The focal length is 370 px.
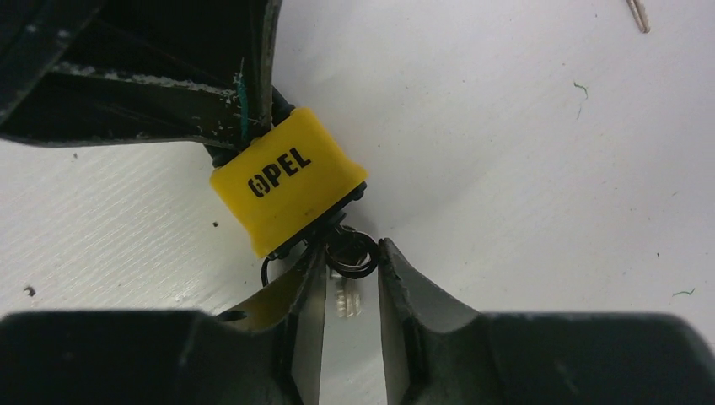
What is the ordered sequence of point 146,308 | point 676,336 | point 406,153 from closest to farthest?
point 676,336, point 146,308, point 406,153

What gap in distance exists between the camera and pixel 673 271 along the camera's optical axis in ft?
0.682

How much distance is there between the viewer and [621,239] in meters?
0.197

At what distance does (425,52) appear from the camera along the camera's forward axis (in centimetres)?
16.1

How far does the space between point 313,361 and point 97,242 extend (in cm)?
9.5

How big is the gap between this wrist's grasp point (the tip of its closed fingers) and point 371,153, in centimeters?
4.0

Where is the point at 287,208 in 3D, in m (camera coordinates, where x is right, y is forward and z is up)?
(-0.023, 0.121, -0.002)

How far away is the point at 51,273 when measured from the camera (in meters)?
0.129

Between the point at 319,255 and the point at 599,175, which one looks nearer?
the point at 319,255

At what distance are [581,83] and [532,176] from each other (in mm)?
56

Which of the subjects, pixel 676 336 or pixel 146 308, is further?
pixel 146 308

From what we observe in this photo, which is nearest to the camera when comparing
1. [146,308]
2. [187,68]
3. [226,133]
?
[187,68]

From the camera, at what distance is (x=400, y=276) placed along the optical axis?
101mm

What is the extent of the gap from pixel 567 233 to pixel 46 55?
20.8cm

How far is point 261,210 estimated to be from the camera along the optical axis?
12.0 cm

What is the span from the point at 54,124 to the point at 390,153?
0.378 feet

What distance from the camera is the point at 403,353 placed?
2.52 inches

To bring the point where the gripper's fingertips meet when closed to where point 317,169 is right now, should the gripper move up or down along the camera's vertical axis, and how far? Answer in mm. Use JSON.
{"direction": "up", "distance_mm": 28}

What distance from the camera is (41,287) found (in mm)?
129

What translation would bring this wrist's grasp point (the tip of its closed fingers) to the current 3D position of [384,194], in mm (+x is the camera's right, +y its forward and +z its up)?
(14, 10, 21)

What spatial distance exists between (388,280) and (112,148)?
0.364 feet

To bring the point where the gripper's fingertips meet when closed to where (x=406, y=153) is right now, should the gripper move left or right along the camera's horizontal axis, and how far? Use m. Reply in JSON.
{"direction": "right", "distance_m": 0.024}

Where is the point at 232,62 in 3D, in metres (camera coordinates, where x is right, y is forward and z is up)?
(-0.031, 0.092, 0.036)

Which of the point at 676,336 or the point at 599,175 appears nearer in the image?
the point at 676,336

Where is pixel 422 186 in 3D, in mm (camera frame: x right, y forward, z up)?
(30, 164, 8)

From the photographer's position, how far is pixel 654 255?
204 millimetres

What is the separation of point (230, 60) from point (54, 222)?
0.312ft
